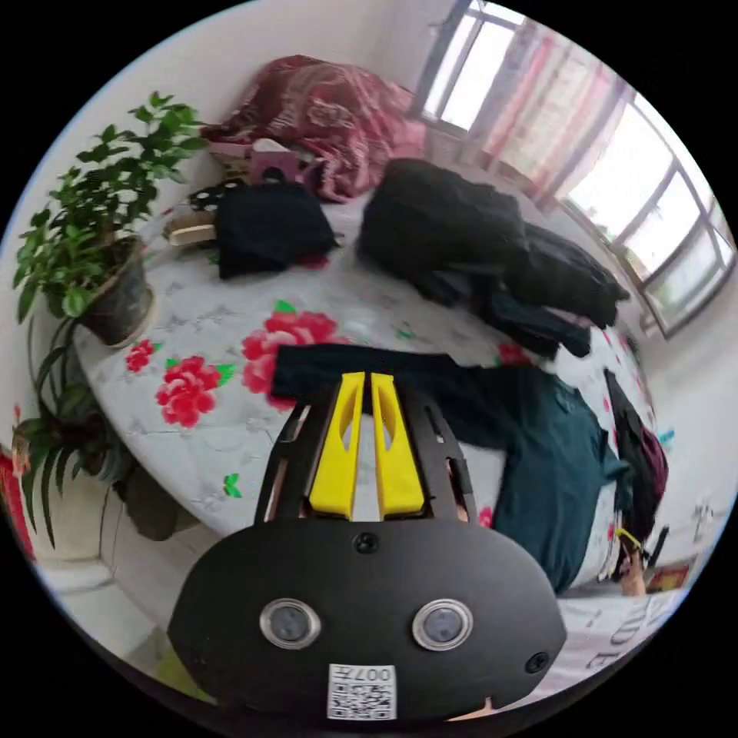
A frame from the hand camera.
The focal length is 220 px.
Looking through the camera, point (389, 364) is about 385mm away.
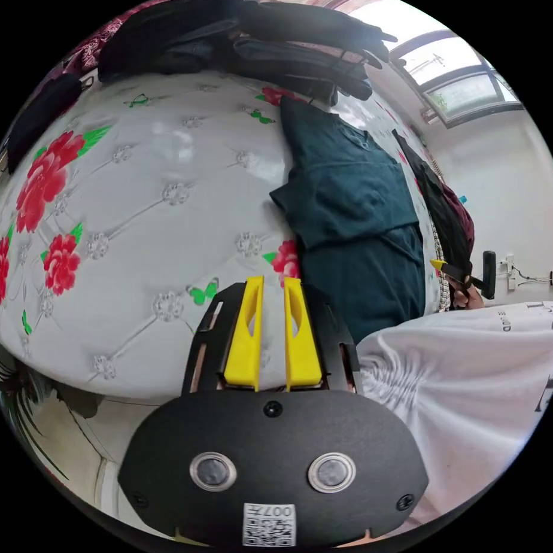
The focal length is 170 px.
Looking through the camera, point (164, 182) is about 155mm away.
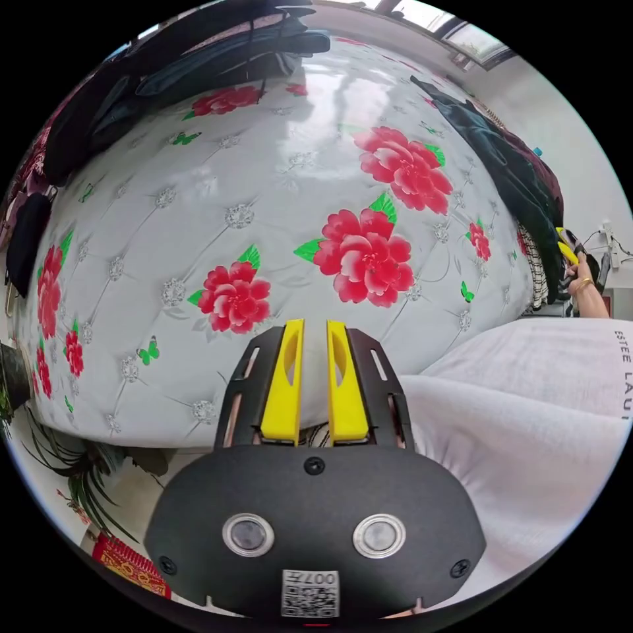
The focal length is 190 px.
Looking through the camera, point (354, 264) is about 184mm away.
